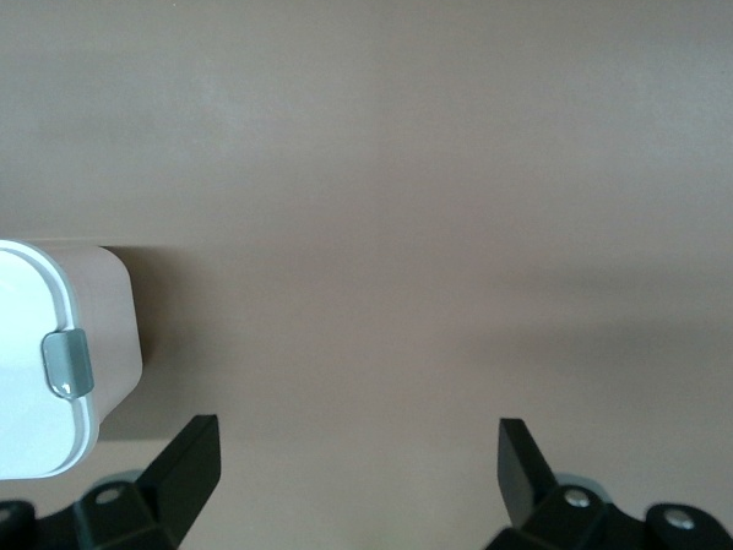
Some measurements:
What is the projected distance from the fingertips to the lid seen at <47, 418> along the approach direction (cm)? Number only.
27.0
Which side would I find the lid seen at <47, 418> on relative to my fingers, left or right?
left
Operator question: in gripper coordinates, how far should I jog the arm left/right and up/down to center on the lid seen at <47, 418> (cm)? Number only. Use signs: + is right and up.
(-31.5, -12.3)
